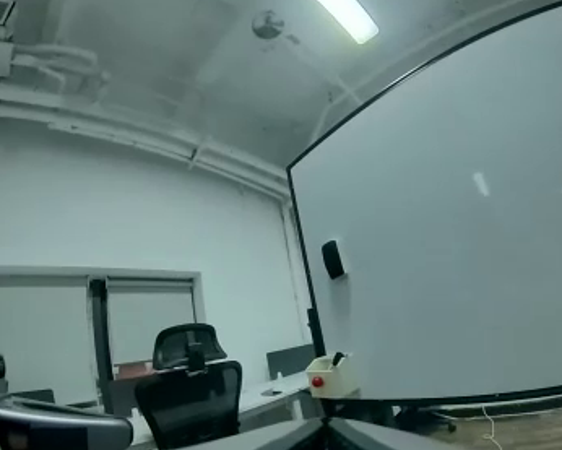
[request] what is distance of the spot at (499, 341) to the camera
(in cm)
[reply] Looks like 34.0 centimeters.
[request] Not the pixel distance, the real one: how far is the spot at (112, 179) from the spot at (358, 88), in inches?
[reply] It's about 98.6 inches.
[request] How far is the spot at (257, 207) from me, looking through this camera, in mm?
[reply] About 2978 millimeters from the camera.
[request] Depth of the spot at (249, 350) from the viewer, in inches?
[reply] Estimated at 81.5 inches.
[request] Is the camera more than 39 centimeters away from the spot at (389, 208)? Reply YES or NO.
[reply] YES.
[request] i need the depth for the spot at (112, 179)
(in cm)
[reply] I'd estimate 203.5 centimeters.
